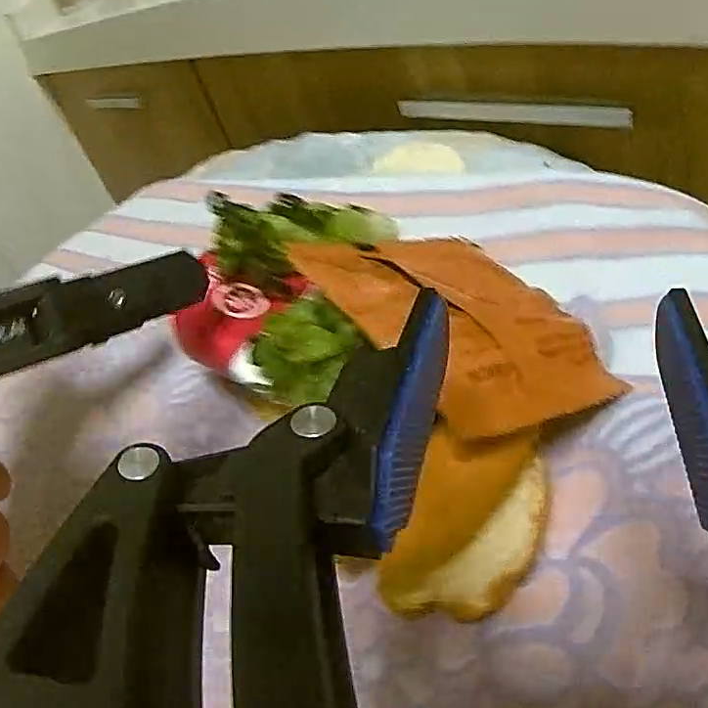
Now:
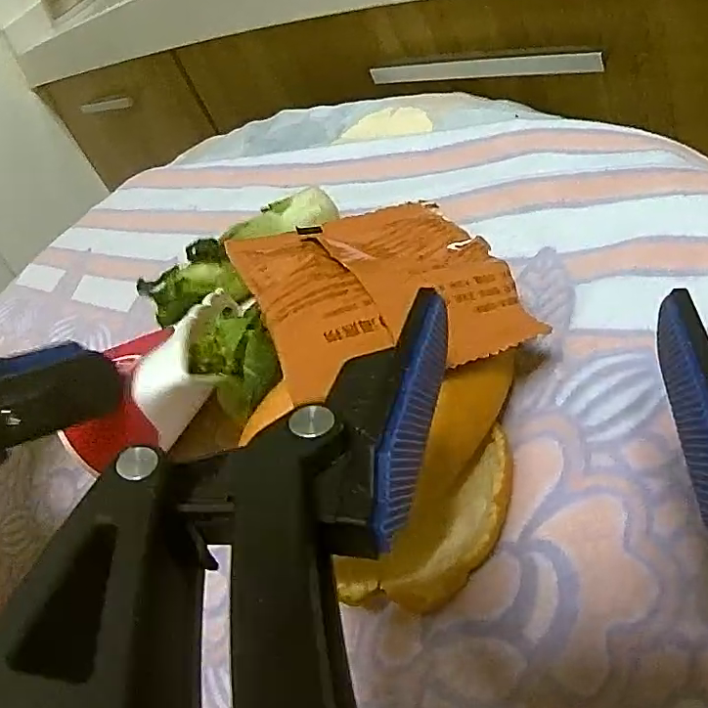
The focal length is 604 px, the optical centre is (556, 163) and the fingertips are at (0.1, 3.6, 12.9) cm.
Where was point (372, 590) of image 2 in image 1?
[429, 600]
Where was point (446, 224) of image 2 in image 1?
[500, 272]
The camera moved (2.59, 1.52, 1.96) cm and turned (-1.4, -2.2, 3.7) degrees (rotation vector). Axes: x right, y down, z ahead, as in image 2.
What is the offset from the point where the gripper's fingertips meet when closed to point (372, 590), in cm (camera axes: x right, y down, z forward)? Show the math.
In image 1: (429, 600)
Lens distortion: too large to triangulate
Depth ~ 11.9 cm
Right of the camera ~ -4.6 cm
Down from the camera ~ 10.8 cm
From the fingertips = (right, down, depth) - fingertips = (-4.6, 10.8, 11.9) - (0.1, 3.6, 12.9) = (-4.7, 7.2, -1.0) cm
Is that point where the fingertips would close? no
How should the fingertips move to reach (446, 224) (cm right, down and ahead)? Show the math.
In image 1: (500, 272)
Lens distortion: small
Without the rotation = (500, 272) rotated by (1.4, 2.2, -3.7) degrees = (530, 259)
Parallax in x = 530 - 446 = 84 px
Pixels from centre = 530 - 556 = -26 px
Depth = (focal length * move right - pixels from centre * move ahead) / parallax = (604 * 2.59 - (-26) * 1.96) / 84 = (1564.36 - (-50.96)) / 84 = 1615.32 / 84 = 19.2 cm
Right of the camera = (x - centre x) * depth / focal length = (446 - 556) * 19.2 / 604 = -3.5 cm
Down from the camera = (y - centre y) * depth / focal length = (224 - 163) * 19.2 / 604 = 1.9 cm
From the fingertips = (right, down, depth) - fingertips = (-3.5, 1.9, 19.2) - (0.1, 3.6, 12.9) = (-3.6, -1.7, 6.3) cm
Is that point where the fingertips would close? no
